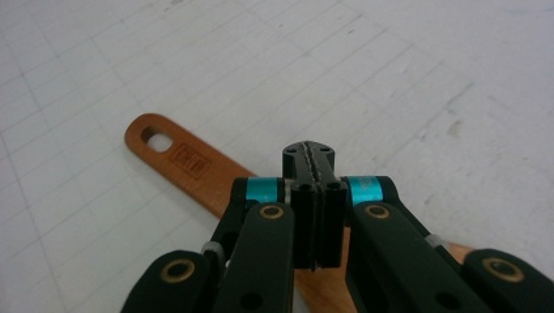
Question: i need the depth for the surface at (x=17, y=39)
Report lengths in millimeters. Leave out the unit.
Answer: 202

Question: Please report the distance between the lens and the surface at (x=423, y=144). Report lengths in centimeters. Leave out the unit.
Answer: 13.5

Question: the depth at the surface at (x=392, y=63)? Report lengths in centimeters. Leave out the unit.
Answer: 16.0

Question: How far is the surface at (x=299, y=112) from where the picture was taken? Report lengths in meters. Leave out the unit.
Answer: 0.150

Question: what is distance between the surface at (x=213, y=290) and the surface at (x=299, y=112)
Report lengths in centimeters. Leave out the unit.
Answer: 10.9

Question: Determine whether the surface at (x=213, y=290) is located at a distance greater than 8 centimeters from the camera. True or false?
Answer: false

